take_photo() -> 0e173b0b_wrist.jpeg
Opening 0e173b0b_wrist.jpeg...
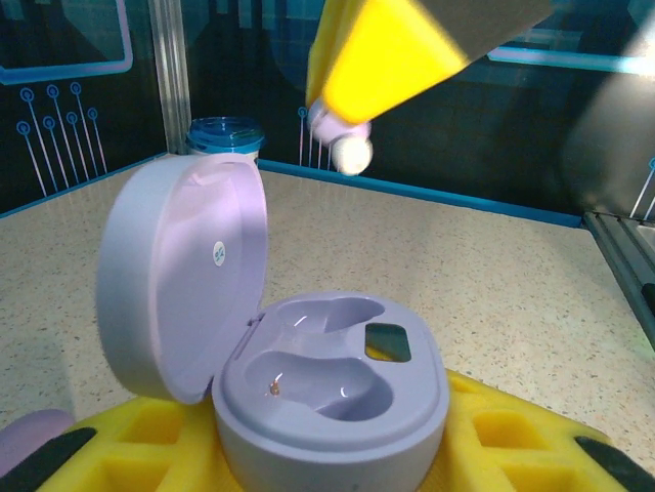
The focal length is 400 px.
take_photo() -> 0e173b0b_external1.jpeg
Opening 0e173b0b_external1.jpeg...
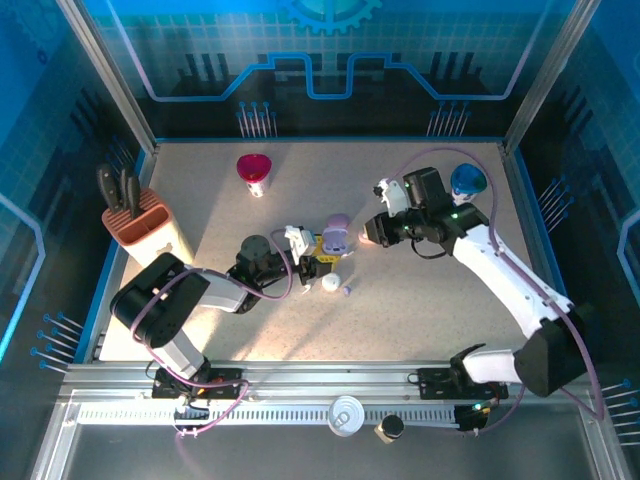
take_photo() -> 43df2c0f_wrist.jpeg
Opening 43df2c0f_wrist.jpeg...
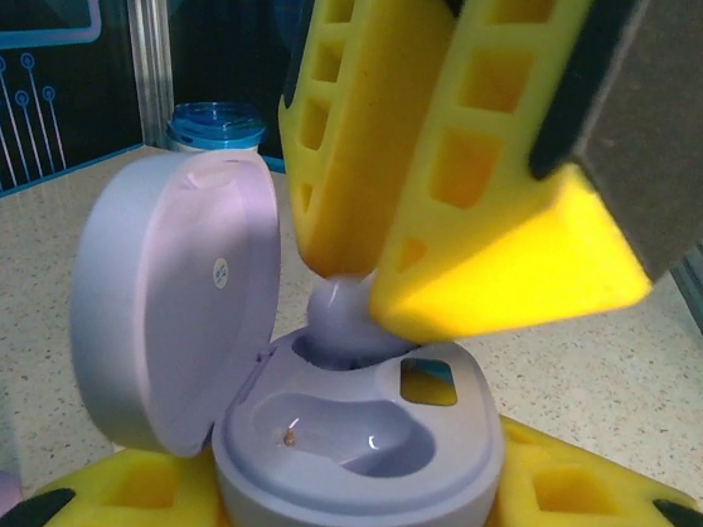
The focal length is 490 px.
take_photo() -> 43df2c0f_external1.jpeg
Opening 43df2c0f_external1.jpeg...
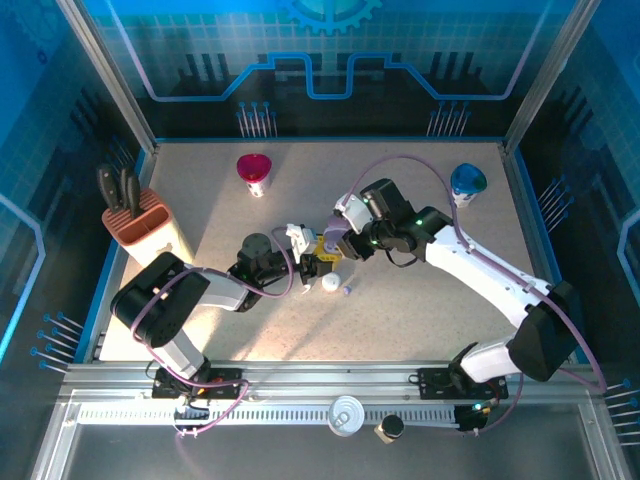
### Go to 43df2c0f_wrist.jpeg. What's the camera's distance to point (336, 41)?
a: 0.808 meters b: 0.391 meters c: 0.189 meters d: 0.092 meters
d

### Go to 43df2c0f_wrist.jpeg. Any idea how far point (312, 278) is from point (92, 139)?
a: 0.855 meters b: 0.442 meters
b

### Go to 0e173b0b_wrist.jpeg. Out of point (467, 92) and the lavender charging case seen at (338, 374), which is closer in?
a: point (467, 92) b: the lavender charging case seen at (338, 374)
b

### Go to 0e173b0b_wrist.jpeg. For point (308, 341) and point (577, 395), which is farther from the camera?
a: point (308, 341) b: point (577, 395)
b

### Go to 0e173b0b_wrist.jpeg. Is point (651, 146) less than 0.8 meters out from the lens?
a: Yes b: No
a

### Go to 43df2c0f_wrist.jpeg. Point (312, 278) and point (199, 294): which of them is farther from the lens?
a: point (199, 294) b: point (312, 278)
b

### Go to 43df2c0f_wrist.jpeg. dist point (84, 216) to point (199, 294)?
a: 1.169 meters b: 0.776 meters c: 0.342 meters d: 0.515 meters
d

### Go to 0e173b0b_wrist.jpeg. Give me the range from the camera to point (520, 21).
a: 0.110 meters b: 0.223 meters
a

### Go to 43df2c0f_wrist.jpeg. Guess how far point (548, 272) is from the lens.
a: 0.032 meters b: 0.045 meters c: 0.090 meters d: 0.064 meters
d

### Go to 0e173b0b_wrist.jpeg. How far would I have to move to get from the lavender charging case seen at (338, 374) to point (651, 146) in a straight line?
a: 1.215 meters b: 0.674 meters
b

